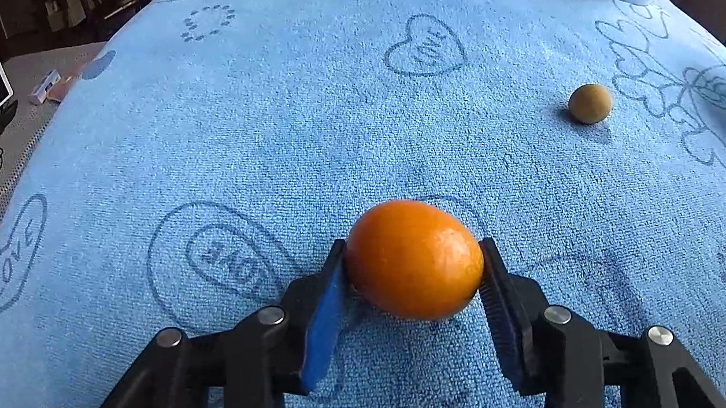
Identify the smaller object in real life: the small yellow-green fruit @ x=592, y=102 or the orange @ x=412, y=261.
small yellow-green fruit
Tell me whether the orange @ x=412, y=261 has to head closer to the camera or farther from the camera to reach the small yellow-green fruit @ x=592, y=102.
farther
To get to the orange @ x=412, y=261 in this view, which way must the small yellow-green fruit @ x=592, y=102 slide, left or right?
left
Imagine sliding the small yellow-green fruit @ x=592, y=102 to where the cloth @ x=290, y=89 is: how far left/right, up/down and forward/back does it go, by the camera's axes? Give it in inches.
left 7.1, up 0.3, forward 0.2
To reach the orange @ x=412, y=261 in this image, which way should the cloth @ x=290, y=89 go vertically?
down
